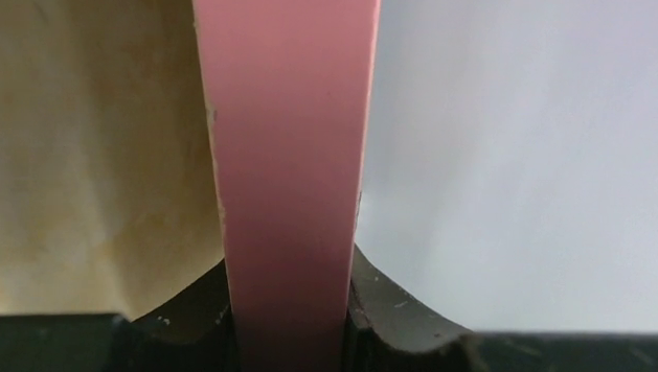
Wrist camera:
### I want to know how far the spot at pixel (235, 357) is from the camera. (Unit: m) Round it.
0.09 m

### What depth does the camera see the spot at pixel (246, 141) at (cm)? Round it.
6 cm

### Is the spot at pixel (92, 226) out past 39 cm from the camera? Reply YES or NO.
NO

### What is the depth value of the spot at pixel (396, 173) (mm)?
786 mm

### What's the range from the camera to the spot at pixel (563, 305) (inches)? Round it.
32 in

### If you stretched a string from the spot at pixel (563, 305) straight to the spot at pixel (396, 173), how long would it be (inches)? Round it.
14 in

